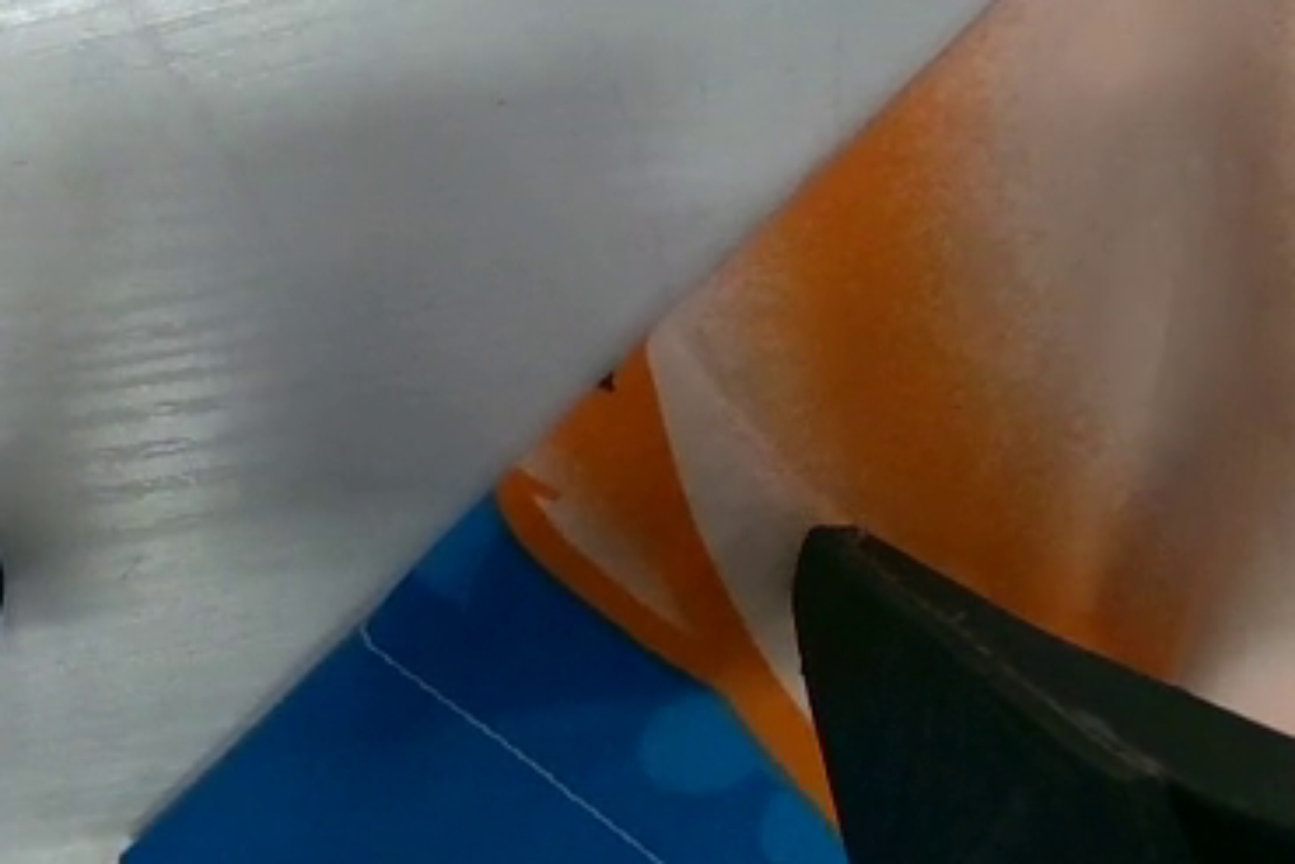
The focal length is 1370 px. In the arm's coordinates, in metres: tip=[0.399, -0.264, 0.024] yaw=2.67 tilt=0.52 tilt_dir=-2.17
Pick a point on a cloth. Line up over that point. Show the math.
Cloth: pixel (1174, 316)
Spot straight below the gripper: (398, 548)
Offset right in the image ≈ 0.076 m
Offset up in the image ≈ 0.029 m
Image right, in the arm's axes = (cos(yaw), sin(yaw)) = (cos(2.67), sin(2.67)) = (-0.891, 0.454)
Image up, in the arm's axes = (-sin(yaw), cos(yaw)) = (-0.454, -0.891)
Move = offset right × image right + offset up × image up = 0.076 × (-0.891, 0.454) + 0.029 × (-0.454, -0.891) = (-0.081, 0.009) m
New position = tip + move = (0.399, -0.264) + (-0.081, 0.009) = (0.318, -0.255) m
Length of the move = √((-0.081)² + 0.009²) = 0.081 m
Lined up before the move (within 0.02 m)? 0.081 ≥ 0.02, so no
